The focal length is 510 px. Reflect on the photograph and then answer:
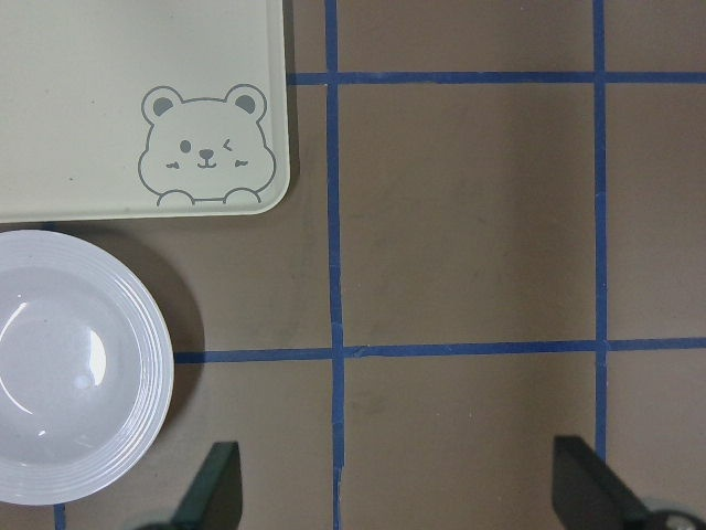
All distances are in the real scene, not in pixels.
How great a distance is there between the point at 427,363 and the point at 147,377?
23.9cm

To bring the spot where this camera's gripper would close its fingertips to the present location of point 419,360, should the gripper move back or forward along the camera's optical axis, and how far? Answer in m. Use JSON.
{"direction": "forward", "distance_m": 0.298}

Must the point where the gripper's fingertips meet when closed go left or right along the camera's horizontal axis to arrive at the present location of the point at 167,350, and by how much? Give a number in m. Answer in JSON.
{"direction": "left", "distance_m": 0.166}

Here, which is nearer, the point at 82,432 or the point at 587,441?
the point at 82,432

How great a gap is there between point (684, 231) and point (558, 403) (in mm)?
193

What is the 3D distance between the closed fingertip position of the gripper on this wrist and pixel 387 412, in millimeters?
308

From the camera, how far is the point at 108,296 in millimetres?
416

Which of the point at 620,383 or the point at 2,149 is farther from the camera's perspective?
the point at 620,383

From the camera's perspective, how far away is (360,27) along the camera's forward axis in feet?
1.451

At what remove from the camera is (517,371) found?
0.462m

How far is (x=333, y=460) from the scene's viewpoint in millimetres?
459

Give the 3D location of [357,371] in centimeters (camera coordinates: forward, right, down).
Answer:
(45.6, 0.2, 9.5)

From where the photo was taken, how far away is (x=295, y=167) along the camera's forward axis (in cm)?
44.5

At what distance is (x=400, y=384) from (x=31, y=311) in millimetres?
323

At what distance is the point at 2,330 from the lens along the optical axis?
0.431 m

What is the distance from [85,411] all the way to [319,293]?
223mm

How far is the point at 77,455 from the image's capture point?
429 mm

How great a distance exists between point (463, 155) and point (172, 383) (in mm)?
315

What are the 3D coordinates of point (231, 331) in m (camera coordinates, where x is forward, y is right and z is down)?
(0.450, -0.109, 0.058)

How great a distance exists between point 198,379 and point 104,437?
0.088m

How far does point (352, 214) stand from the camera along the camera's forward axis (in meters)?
0.449

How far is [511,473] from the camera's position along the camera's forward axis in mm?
467

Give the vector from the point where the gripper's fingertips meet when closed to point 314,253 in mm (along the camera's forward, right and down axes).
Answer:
(289, -47, -68)

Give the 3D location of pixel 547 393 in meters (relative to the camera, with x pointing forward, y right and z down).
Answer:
(0.465, 0.174, 0.116)
